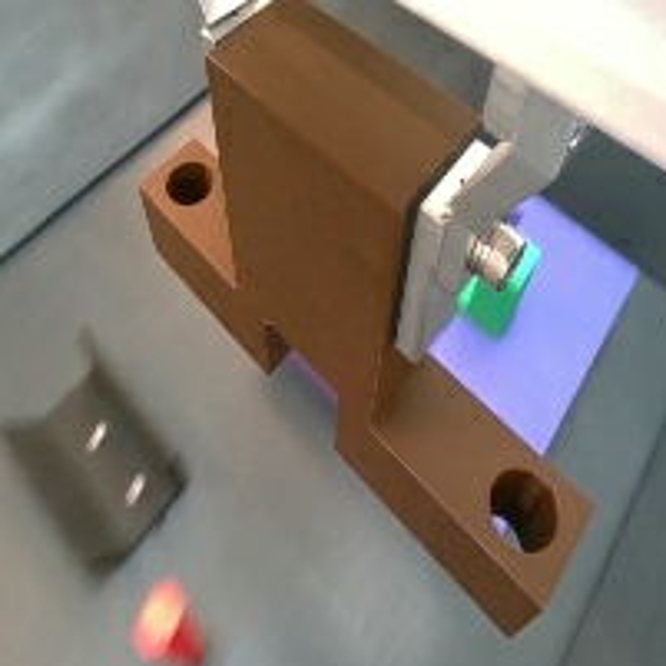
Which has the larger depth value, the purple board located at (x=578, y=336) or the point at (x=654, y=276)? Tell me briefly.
That would be the point at (x=654, y=276).

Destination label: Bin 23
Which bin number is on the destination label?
The destination label says bin 23.

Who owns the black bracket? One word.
Unknown

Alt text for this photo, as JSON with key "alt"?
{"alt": "A gripper holding a brown part with two holes above a grey surface, with a black bracket and red and green objects nearby"}

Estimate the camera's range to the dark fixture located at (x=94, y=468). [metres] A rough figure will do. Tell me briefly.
About 0.40 m.

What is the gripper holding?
A brown block with holes

